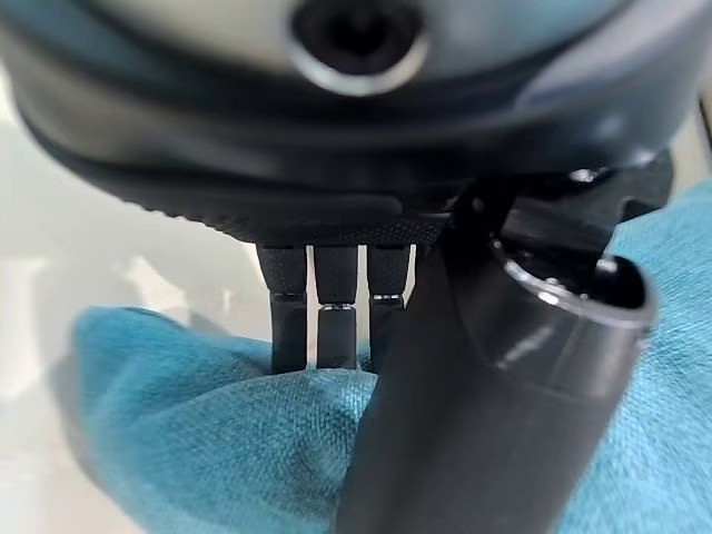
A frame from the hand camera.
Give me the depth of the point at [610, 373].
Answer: About 57 millimetres.
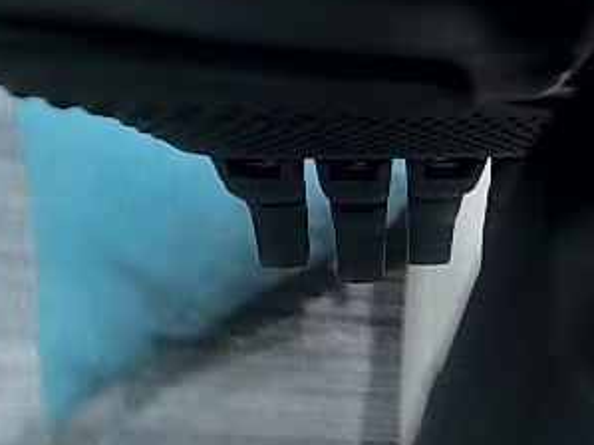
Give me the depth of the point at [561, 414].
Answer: About 61 millimetres.
